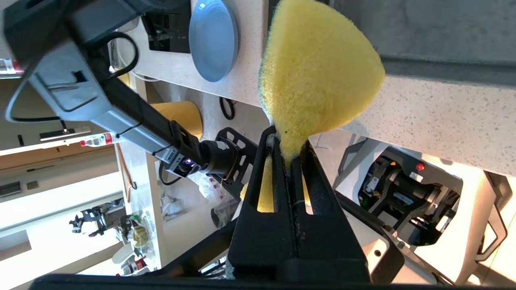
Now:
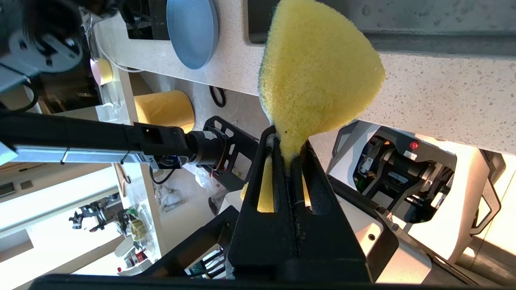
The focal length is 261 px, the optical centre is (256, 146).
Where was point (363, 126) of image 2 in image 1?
[370, 145]
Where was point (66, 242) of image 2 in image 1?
[64, 245]
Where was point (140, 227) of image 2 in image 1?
[142, 233]
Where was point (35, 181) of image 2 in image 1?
[41, 182]
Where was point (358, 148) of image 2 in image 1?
[364, 167]
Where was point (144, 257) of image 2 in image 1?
[143, 265]
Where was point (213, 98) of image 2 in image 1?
[222, 111]
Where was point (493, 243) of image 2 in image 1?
[499, 272]
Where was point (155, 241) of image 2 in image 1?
[156, 249]
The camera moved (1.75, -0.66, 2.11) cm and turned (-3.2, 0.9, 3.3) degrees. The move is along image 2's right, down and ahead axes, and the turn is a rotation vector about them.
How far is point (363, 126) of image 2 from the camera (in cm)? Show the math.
Match in image 1: (370, 145)
Lens distortion: small
Corrected for the turn = (370, 145) rotated by (3.2, -0.9, -3.3) degrees = (365, 124)
Shift in x = 365 - 363 = 2 px, too small to triangulate
Estimated depth ≈ 109.7 cm
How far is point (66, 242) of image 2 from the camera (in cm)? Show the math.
Match in image 1: (64, 245)
Lens distortion: small
Corrected for the turn = (64, 245) rotated by (3.2, -0.9, -3.3) degrees = (67, 240)
Shift in y = 240 - 242 = -2 px, too small to triangulate
Estimated depth ≈ 422.1 cm
